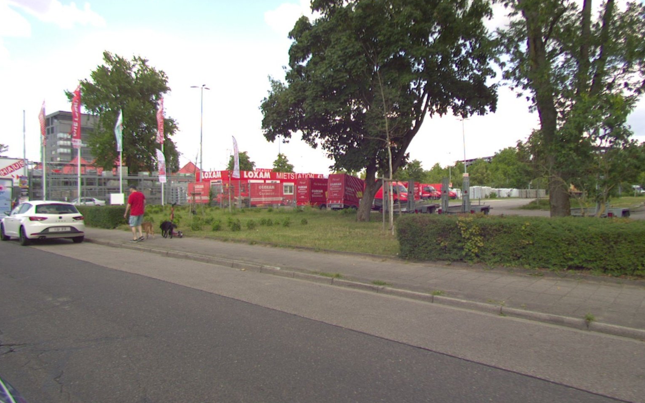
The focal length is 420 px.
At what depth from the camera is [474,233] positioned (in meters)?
8.07

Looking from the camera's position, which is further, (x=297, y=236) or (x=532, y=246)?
(x=297, y=236)

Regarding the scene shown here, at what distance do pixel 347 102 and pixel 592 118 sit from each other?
969 centimetres

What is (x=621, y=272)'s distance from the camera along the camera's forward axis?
21.5 feet

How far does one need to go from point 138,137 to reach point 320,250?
61.3 m

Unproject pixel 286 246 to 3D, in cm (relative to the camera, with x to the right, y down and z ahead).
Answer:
(-100, 121, 1176)

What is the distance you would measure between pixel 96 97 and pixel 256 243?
62696mm

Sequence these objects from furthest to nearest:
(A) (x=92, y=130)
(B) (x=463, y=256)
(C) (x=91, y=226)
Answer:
(A) (x=92, y=130), (C) (x=91, y=226), (B) (x=463, y=256)

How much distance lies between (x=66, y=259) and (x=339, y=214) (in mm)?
14982

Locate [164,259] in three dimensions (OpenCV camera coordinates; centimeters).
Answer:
(-417, 149, 1139)

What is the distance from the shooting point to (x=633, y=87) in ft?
35.5

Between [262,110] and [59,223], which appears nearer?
[59,223]

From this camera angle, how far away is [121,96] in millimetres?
60349

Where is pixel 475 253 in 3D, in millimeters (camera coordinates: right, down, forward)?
(3015, 996, 8153)

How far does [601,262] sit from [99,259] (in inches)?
440

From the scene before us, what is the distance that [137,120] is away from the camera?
5937cm

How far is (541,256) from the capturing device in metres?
7.32

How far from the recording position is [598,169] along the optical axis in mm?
10307

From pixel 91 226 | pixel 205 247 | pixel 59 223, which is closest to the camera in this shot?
pixel 205 247

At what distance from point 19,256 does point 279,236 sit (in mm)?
7162

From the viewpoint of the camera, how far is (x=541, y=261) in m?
7.36

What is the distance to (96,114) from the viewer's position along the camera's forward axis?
209 feet

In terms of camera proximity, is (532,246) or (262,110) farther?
(262,110)
